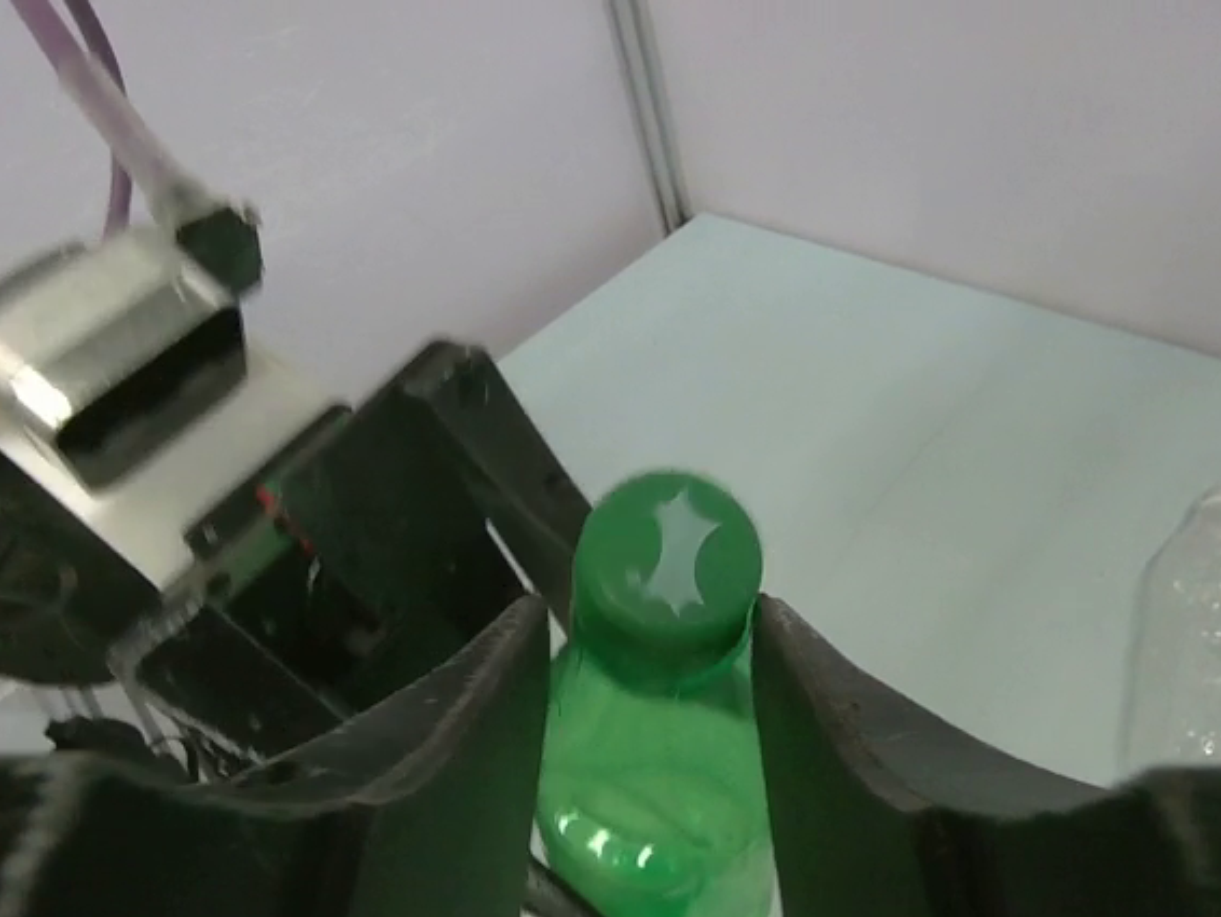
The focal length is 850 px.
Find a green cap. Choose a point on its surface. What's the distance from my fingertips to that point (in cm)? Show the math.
Where the fingertips would meet: at (647, 618), depth ~ 14.9 cm
Green cap: at (667, 562), depth ~ 13.3 cm
Ahead = object depth - fingertip depth = 13.3 - 14.9 = -1.6 cm
Right of the fingertips ~ 0.3 cm
Down from the fingertips ~ -1.1 cm
Total distance = sqrt(ahead**2 + right**2 + down**2) = sqrt((-1.6)**2 + 0.3**2 + (-1.1)**2) = 2.0 cm
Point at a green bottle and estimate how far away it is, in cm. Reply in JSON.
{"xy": [652, 786], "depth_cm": 15.8}
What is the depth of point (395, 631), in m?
0.222
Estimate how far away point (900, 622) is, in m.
0.548
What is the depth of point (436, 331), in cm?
86.0
